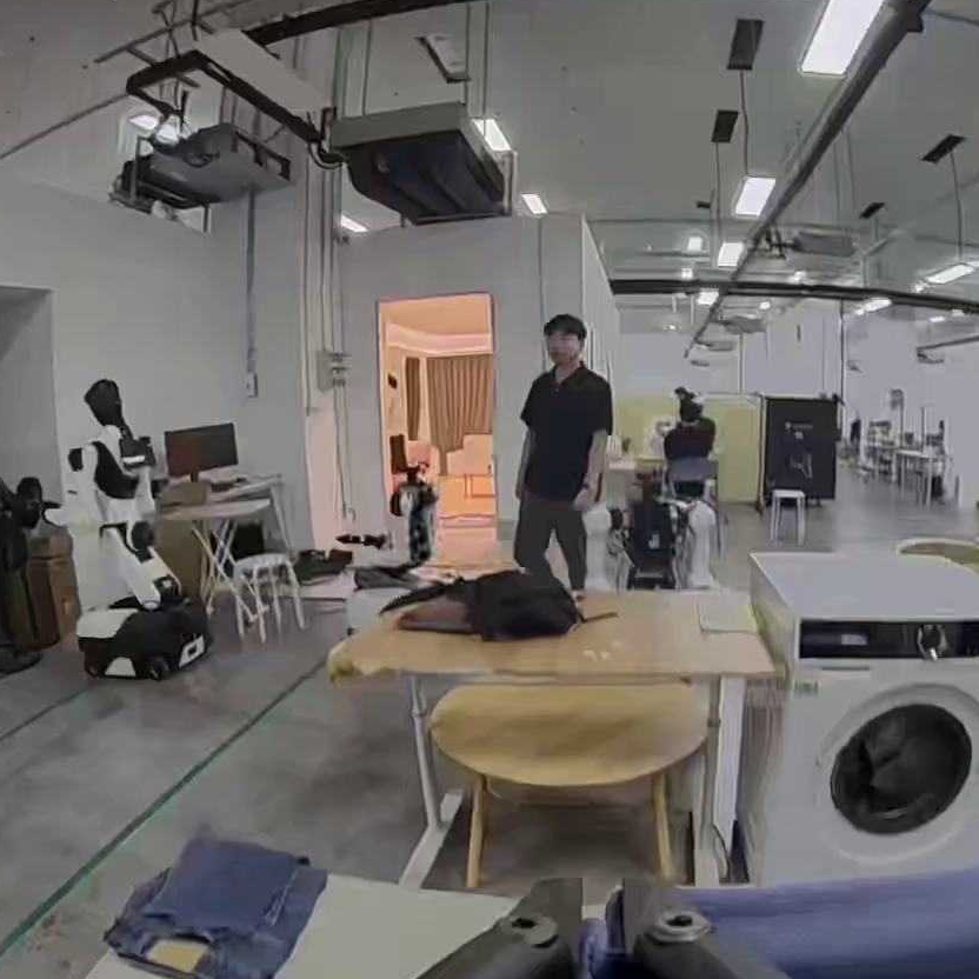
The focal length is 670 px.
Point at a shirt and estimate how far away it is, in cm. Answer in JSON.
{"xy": [567, 413], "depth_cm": 312.6}
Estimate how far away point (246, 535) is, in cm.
470.1
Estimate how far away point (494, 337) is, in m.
5.901
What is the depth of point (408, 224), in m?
5.670
